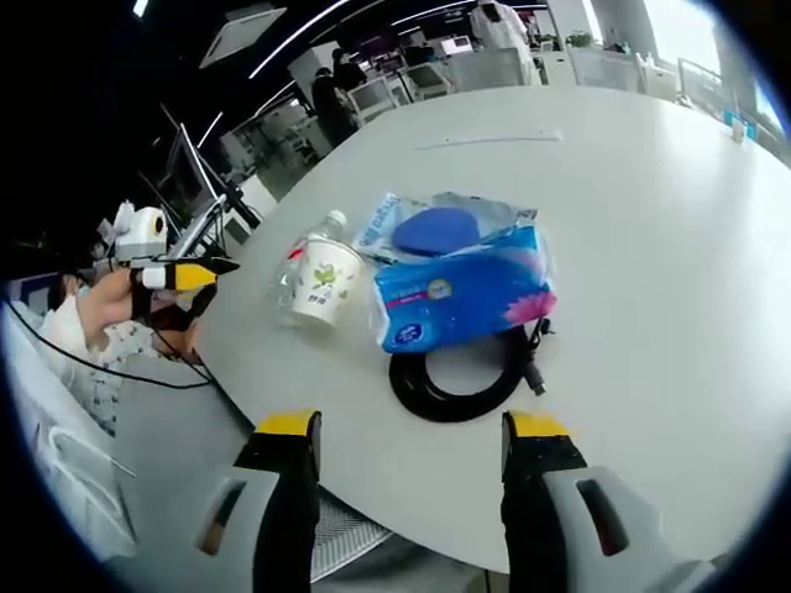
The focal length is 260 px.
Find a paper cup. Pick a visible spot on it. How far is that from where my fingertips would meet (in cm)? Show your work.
Where the fingertips would meet: at (427, 406), depth ≈ 12.8 cm
Paper cup: at (330, 266), depth ≈ 25.7 cm
Ahead = object depth − fingertip depth = 25.7 − 12.8 = 12.9 cm
Right of the fingertips ≈ -8.9 cm
Down from the fingertips ≈ -9.0 cm
Distance = √(ahead² + right² + down²) = √(12.9² + (-8.9)² + (-9.0)²) = 18.1 cm
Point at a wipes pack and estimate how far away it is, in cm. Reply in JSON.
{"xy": [478, 290], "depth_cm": 18.3}
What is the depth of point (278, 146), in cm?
395.0
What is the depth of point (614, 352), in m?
0.145
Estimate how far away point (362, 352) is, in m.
0.241
